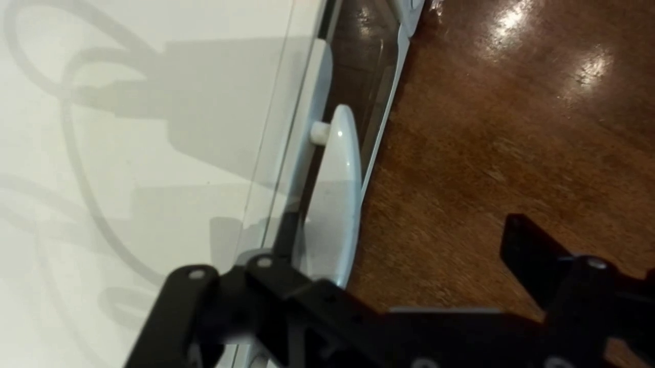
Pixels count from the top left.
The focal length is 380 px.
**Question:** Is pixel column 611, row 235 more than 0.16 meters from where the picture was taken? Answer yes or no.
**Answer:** yes

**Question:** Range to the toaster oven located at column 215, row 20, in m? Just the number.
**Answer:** 0.158

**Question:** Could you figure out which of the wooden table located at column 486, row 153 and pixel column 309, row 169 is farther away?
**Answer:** wooden table located at column 486, row 153

